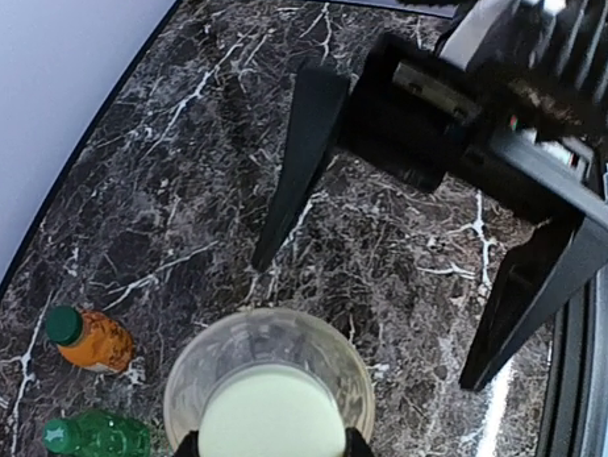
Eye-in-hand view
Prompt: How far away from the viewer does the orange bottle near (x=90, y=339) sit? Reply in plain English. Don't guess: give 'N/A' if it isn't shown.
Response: The camera is 41.1 cm from the orange bottle near (x=90, y=339).

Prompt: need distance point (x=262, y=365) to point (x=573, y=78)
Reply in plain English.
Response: About 8.8 cm.

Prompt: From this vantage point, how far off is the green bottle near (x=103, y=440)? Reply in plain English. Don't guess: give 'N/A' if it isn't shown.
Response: Estimated at 34.7 cm.

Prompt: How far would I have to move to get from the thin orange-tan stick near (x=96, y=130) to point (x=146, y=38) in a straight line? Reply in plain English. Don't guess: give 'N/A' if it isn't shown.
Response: N/A

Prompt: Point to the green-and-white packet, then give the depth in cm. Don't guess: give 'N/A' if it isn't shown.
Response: N/A

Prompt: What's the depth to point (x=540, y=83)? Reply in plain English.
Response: 8.5 cm from the camera.

